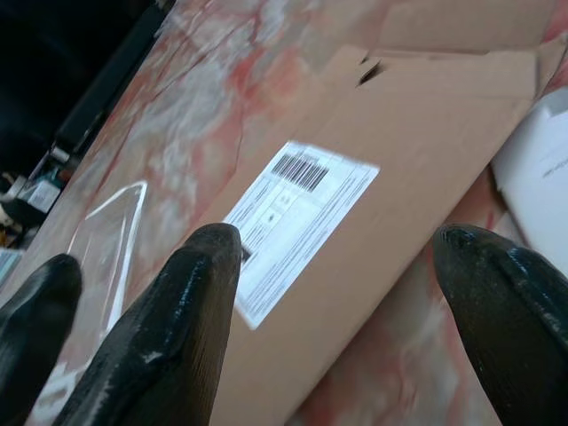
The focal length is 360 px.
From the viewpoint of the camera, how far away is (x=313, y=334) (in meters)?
0.153

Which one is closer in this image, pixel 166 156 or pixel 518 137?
pixel 518 137

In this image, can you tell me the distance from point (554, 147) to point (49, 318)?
0.645ft

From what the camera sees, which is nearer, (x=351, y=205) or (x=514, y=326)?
(x=514, y=326)

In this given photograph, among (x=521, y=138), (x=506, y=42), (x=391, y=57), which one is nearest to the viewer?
(x=521, y=138)

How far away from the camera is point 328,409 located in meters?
0.141

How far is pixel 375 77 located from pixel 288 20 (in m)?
0.152

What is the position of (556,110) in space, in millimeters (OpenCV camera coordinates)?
(106, -38, 138)

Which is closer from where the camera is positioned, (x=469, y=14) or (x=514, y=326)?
(x=514, y=326)

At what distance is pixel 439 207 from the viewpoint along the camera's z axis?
14.7 cm

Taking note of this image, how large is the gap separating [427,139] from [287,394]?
0.129 meters

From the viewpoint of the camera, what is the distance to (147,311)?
0.060 metres

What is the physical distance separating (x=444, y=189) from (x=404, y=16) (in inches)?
5.36

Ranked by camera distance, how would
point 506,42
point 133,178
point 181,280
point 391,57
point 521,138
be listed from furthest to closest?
point 133,178 → point 391,57 → point 506,42 → point 521,138 → point 181,280

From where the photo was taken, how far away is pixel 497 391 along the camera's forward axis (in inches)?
2.85

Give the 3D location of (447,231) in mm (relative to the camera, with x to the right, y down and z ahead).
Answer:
(43, 6, 94)

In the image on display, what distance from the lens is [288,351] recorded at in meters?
0.157

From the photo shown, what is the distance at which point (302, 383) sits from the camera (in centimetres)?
14.7

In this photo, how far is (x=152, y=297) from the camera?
0.063 m

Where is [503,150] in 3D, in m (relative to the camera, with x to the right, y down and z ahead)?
(0.089, -0.023, 0.145)

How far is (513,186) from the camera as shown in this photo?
132 millimetres

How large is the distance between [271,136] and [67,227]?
0.297 m
